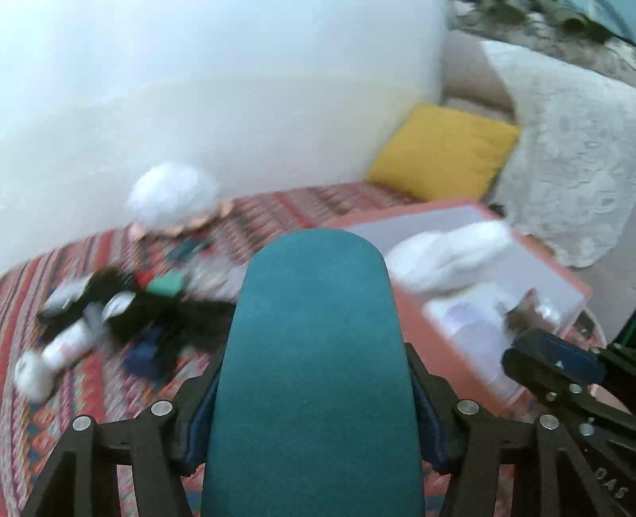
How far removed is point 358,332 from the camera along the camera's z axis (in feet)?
0.263

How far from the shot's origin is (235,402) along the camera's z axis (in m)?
0.066

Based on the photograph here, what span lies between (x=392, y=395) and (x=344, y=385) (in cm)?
1.6

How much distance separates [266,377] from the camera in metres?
0.071

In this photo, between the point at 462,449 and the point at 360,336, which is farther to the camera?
the point at 360,336

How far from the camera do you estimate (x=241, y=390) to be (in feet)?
0.223

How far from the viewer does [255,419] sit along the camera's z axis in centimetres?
6.2

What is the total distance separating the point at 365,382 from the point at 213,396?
51 millimetres

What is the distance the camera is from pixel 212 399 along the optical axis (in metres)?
0.069

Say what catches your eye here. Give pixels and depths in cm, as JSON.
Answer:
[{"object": "teal case", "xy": [314, 358], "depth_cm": 7.4}]

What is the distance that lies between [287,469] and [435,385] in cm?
5.7

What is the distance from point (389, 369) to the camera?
7.2 centimetres

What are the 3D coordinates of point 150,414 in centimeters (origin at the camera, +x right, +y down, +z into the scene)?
(-5.5, 4.9, 5.6)

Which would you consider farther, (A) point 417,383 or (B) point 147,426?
(A) point 417,383

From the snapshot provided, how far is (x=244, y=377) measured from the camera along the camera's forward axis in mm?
71

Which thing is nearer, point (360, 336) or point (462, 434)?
point (462, 434)

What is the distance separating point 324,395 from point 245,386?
0.082 ft

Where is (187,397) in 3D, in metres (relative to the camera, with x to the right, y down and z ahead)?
(-0.045, 0.045, 0.068)
